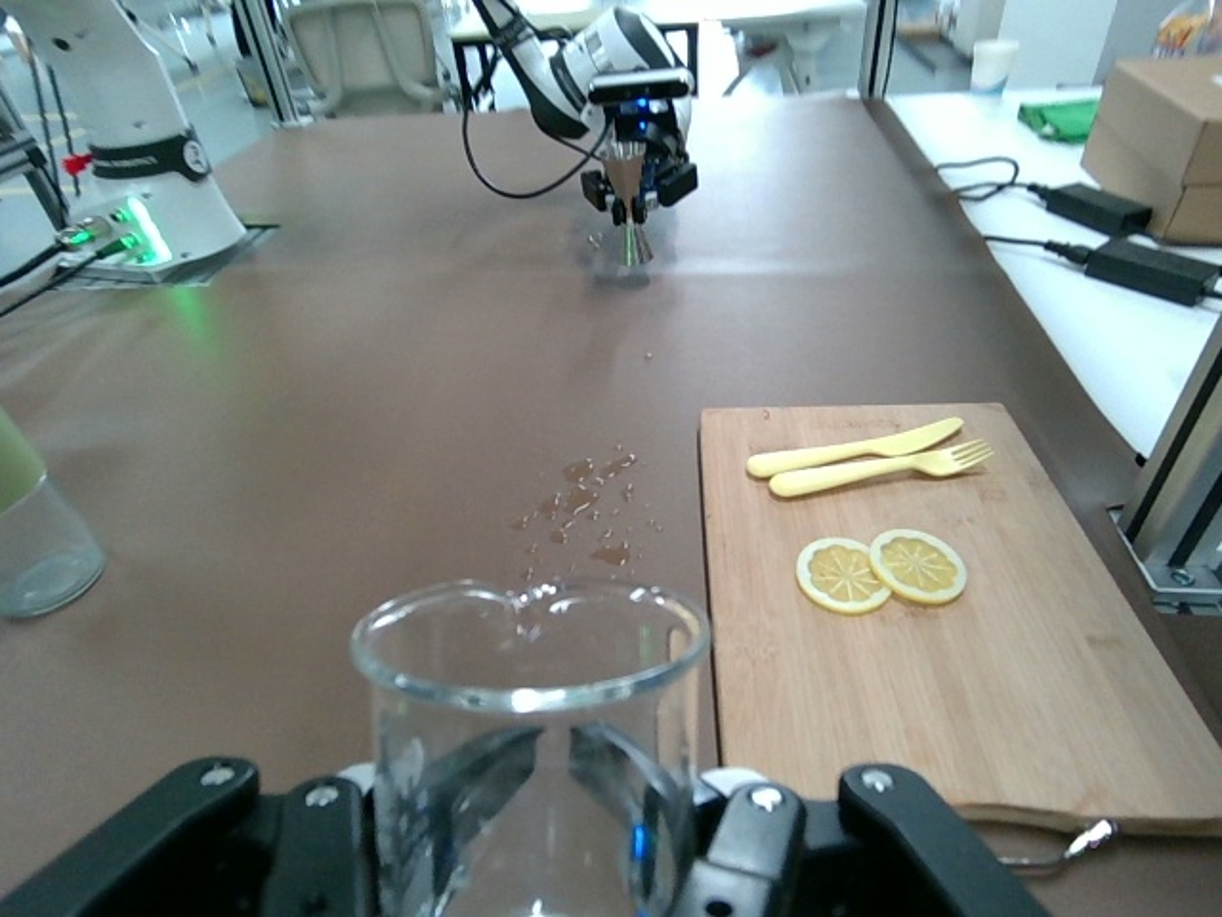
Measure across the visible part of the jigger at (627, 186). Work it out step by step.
Physical span ≈ 13.6 cm
Edge pixels: (624, 141), (633, 267)
Span in pixels = √((633 - 624)² + (267 - 141)²) = 126 px
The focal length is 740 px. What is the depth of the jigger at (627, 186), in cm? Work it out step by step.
Depth = focal length × physical span / span in pixels = 740 × 13.6 / 126 = 79.9 cm
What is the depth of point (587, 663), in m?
0.154
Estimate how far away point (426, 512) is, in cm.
54.8
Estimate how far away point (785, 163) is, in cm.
111.4
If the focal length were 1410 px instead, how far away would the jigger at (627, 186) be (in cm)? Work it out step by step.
Depth = focal length × physical span / span in pixels = 1410 × 13.6 / 126 = 152.2 cm
